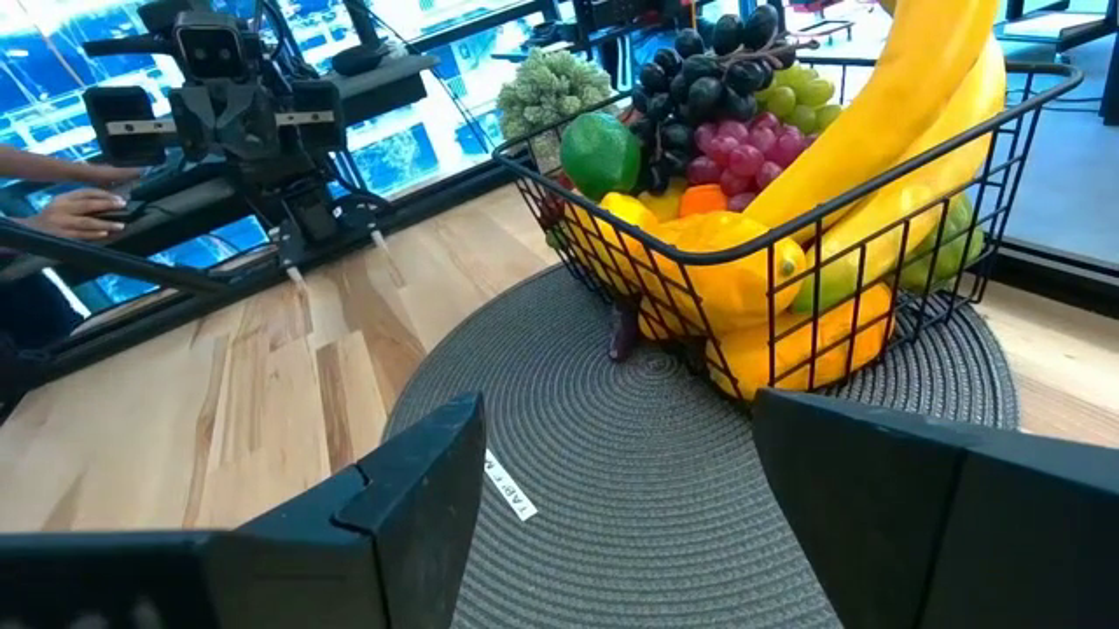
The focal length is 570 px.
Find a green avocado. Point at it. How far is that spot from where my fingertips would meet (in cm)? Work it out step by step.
Where the fingertips would meet: pixel (624, 412), depth ≈ 10.9 cm
Green avocado: pixel (600, 149), depth ≈ 36.3 cm
Forward = object depth - fingertip depth = 36.3 - 10.9 = 25.4 cm
Right of the fingertips ≈ 0.9 cm
Down from the fingertips ≈ -12.5 cm
Straight-line distance = √(forward² + right² + down²) = √(25.4² + 0.9² + (-12.5)²) = 28.3 cm
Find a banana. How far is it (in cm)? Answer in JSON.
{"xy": [941, 27], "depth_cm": 23.5}
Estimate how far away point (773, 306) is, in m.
0.26
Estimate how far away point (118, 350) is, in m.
0.65
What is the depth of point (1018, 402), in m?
0.27
